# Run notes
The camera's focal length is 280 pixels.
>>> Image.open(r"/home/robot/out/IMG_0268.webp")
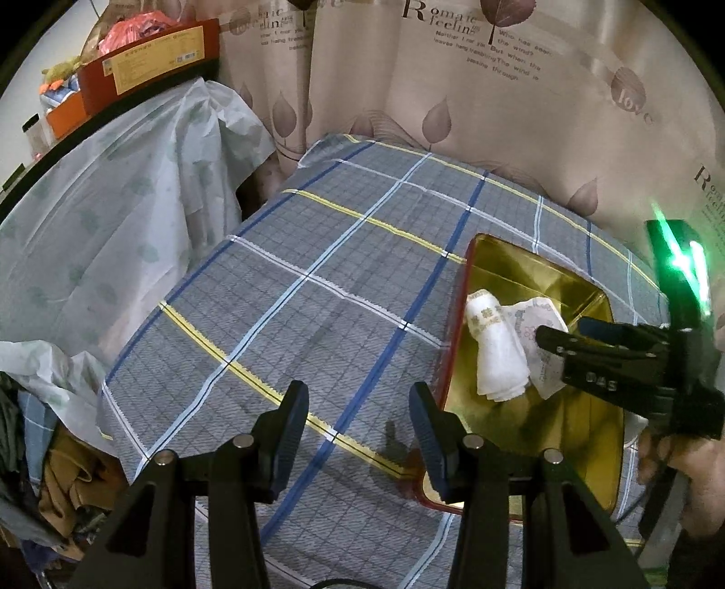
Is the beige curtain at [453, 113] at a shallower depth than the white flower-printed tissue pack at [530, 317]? no
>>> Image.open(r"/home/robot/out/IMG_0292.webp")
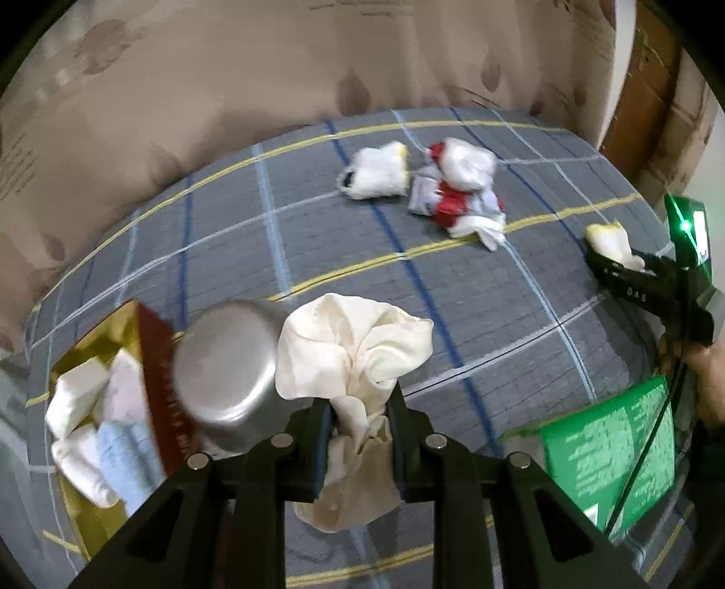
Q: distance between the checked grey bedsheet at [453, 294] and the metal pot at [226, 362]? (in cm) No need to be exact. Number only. 17
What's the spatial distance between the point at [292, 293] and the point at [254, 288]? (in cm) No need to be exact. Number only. 4
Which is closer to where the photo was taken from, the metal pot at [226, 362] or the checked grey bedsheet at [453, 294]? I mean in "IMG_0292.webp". metal pot
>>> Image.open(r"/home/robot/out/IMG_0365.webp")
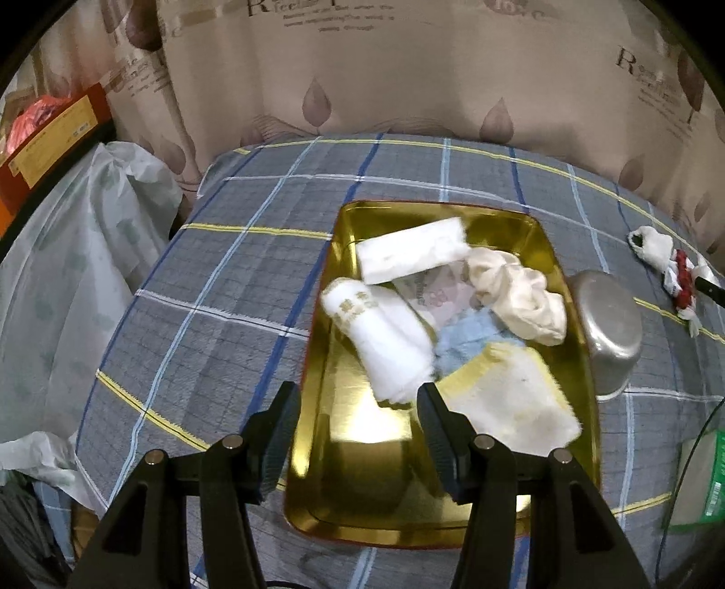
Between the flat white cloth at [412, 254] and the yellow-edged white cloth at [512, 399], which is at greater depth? flat white cloth
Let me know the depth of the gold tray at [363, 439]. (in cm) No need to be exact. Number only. 17
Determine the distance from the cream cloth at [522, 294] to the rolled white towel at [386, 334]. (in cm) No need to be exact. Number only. 9
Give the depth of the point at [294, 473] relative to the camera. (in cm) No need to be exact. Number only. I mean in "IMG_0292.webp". 7
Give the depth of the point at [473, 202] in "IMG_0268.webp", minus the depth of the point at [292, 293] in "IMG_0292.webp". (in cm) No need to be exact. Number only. 12
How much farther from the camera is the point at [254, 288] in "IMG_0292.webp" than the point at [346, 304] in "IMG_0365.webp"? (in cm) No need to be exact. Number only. 7
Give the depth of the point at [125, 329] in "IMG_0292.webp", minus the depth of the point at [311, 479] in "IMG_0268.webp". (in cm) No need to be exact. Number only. 3
